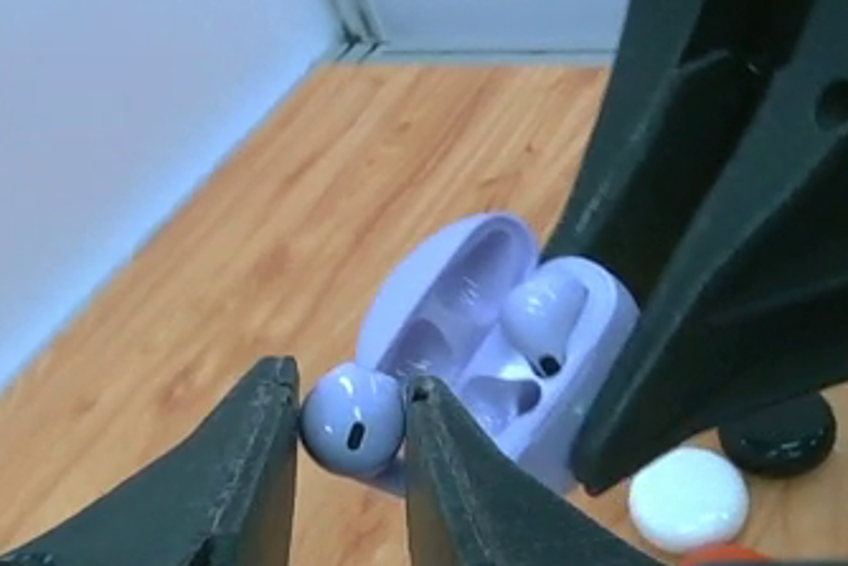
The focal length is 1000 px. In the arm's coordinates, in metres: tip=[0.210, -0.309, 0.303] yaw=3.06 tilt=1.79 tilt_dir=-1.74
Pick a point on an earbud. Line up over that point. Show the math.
Earbud: pixel (354, 404)
Spot straight below the gripper: (345, 386)
Error right in the image ≈ 0.002 m
Error up in the image ≈ -0.007 m
Image right, in the arm's axes = (cos(yaw), sin(yaw)) = (cos(3.06), sin(3.06)) = (-0.997, 0.082)
Image up, in the arm's axes = (-sin(yaw), cos(yaw)) = (-0.082, -0.997)
Move = error right · image right + error up · image up = 0.002 · (-0.997, 0.082) + (-0.007) · (-0.082, -0.997) = (-0.001, 0.007) m
New position = tip + move = (0.210, -0.309) + (-0.001, 0.007) = (0.209, -0.302) m
Length of the move = √((-0.001)² + 0.007²) = 0.007 m
Lined up before the move (within 0.02 m)? 0.007 < 0.02, so yes
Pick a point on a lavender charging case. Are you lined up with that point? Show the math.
Lavender charging case: pixel (432, 315)
Spot straight below the gripper: (345, 386)
Error right in the image ≈ 0.008 m
Error up in the image ≈ 0.033 m
Image right, in the arm's axes = (cos(yaw), sin(yaw)) = (cos(3.06), sin(3.06)) = (-0.997, 0.082)
Image up, in the arm's axes = (-sin(yaw), cos(yaw)) = (-0.082, -0.997)
Move = error right · image right + error up · image up = 0.008 · (-0.997, 0.082) + 0.033 · (-0.082, -0.997) = (-0.011, -0.032) m
New position = tip + move = (0.210, -0.309) + (-0.011, -0.032) = (0.199, -0.341) m
Length of the move = √((-0.011)² + (-0.032)²) = 0.034 m
Lined up (within 0.02 m)? 0.034 ≥ 0.02, so no
